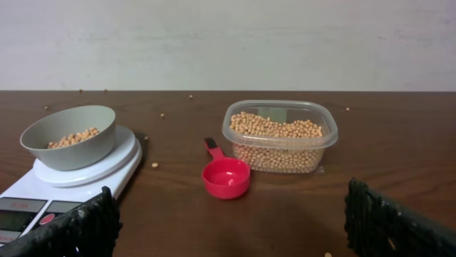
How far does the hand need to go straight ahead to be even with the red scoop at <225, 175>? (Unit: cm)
20.3 cm
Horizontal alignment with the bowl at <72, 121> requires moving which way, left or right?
left
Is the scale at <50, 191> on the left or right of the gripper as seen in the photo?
left
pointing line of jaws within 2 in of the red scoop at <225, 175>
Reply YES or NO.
NO
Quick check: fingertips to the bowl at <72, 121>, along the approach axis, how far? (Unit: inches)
10.6 in
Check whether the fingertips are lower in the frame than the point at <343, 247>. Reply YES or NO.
NO
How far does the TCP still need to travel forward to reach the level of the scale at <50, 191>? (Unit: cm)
16.6 cm
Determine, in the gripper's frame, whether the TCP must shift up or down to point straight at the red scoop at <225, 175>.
down
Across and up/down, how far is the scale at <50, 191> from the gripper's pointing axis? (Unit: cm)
left 23.3 cm; down 13.2 cm
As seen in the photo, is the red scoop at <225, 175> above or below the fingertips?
above
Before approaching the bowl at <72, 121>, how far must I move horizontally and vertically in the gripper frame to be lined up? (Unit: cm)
left 25.0 cm; down 7.4 cm
